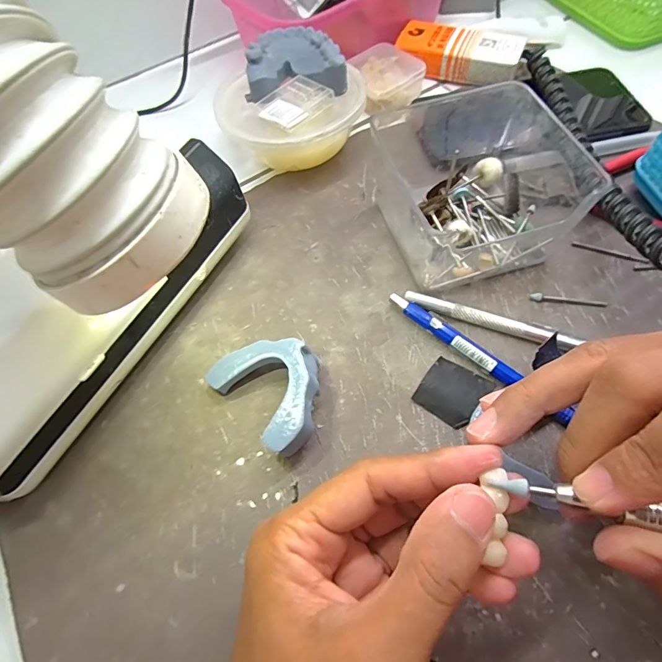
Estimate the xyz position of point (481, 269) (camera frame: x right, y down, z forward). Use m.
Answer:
(0.089, -0.036, 0.248)

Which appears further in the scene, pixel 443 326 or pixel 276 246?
pixel 276 246

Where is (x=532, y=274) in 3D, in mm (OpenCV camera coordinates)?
(122, -34, 254)

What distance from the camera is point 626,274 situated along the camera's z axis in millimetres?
248

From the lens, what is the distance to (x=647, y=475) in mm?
110

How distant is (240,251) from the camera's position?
0.277 m

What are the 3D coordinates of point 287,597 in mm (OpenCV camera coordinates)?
(-14, 84, 132)

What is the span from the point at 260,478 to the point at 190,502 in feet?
0.115

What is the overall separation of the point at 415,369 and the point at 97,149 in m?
0.175

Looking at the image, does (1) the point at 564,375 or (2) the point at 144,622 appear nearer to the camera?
(1) the point at 564,375

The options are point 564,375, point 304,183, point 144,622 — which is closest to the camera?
point 564,375

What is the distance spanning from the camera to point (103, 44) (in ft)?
1.486

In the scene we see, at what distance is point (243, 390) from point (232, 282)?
73mm

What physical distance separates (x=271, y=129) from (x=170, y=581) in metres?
0.260

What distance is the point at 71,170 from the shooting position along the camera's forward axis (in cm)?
10.7

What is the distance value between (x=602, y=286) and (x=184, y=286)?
241mm

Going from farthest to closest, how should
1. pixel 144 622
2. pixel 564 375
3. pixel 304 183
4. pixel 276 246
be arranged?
1. pixel 304 183
2. pixel 276 246
3. pixel 144 622
4. pixel 564 375

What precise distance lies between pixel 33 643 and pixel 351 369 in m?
0.184

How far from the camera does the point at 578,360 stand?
13.9 cm

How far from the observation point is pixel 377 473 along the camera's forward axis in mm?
145

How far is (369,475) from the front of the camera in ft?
0.479

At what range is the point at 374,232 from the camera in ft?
0.908
